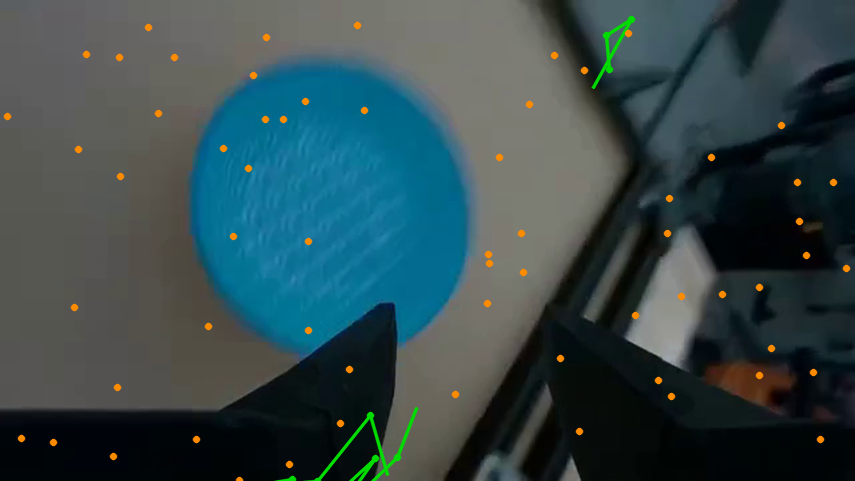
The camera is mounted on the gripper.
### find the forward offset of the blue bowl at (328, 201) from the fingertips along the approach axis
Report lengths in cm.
7.1cm

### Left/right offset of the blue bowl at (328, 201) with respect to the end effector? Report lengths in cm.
5.1cm to the left

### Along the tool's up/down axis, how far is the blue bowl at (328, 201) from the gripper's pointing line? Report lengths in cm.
1.1cm up

